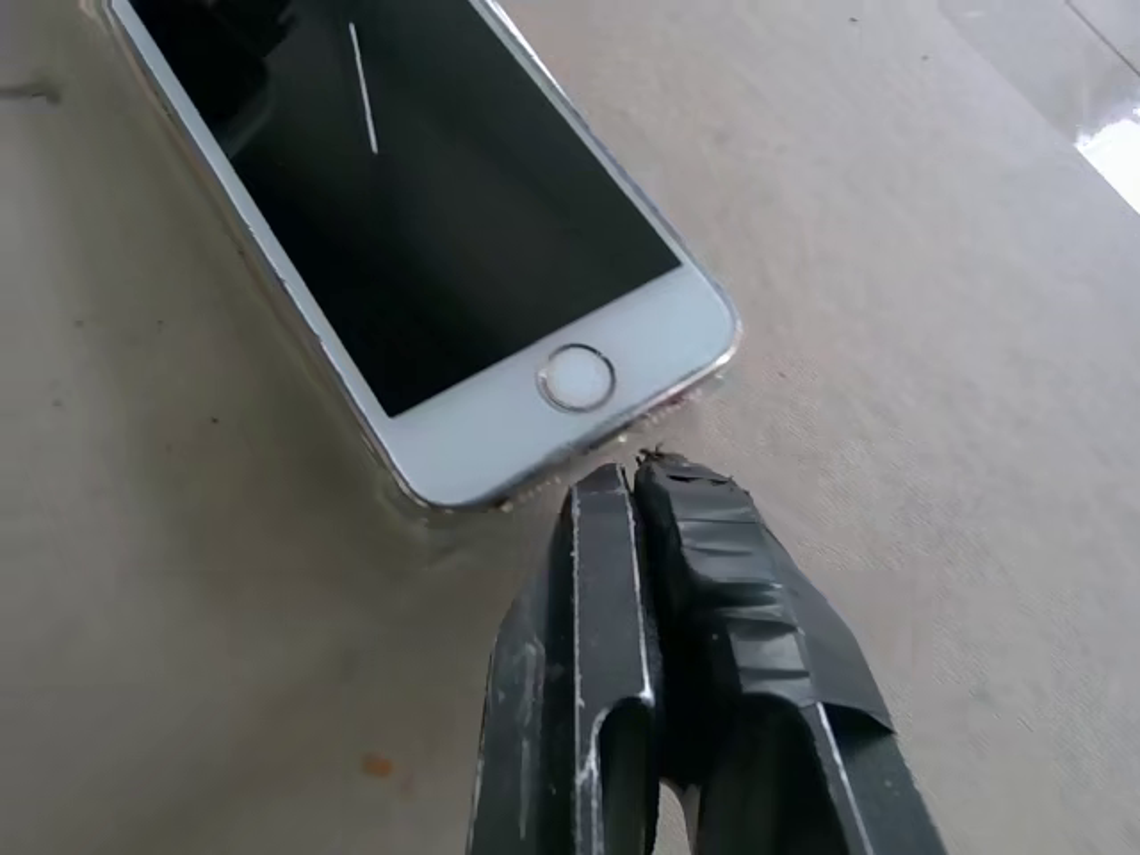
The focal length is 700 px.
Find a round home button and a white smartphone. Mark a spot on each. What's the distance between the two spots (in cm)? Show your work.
Round home button: at (576, 378), depth ≈ 10.6 cm
White smartphone: at (501, 303), depth ≈ 10.6 cm
Difference in the image plane ≈ 1.6 cm
Depth difference = 10.6 - 10.6 = 0.0 cm
Total distance = sqrt(difference in the image plane^2 + depth difference^2) = sqrt(1.6^2 + 0.0^2) = 1.6 cm
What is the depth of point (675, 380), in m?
0.111
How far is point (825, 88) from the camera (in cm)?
14.8
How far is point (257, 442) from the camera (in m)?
0.099
